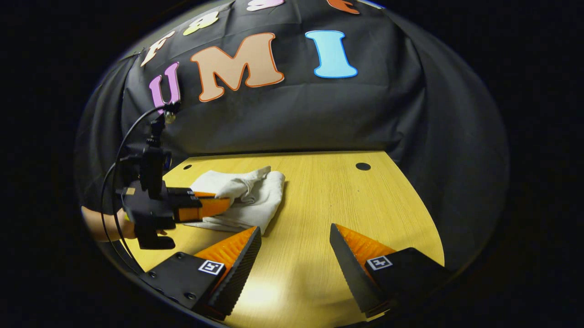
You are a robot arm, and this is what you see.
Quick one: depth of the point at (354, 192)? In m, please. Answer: 0.376 m
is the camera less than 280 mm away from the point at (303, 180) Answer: no
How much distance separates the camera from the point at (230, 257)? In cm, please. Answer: 8.5 cm
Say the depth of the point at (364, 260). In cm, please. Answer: 7.6 cm
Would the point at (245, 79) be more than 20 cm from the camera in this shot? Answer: yes
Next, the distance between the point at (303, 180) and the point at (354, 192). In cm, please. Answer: 16.5 cm
